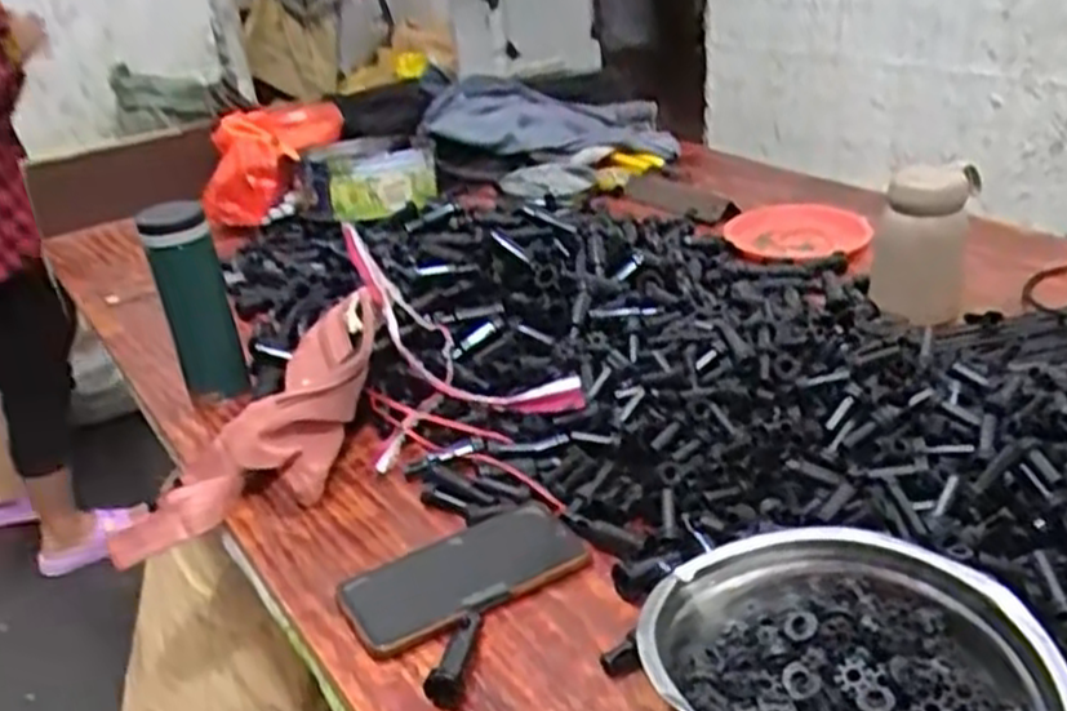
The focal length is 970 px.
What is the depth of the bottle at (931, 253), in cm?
90.0
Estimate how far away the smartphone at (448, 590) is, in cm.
66.7
